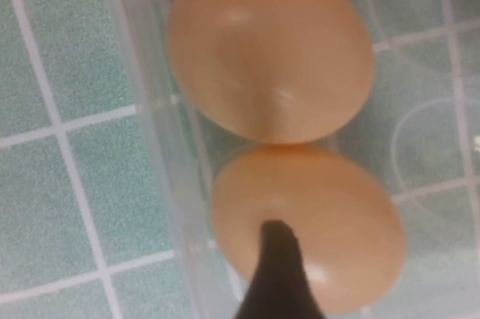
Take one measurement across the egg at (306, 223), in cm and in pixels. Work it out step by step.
Physical span: about 5.3 cm
Edge pixels: (213, 185), (403, 262)
Span in the image = sqrt((403 - 213)^2 + (262 - 185)^2) = 205 px
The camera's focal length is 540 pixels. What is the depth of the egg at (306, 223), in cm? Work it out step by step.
Distance from the camera = focal length * physical span / span in the image = 540 * 5.3 / 205 = 14.0 cm
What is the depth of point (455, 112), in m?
0.166
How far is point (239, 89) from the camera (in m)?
0.126
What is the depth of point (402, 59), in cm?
16.2
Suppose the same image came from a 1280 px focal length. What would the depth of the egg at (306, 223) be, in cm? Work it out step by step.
Distance from the camera = focal length * physical span / span in the image = 1280 * 5.3 / 205 = 33.1 cm
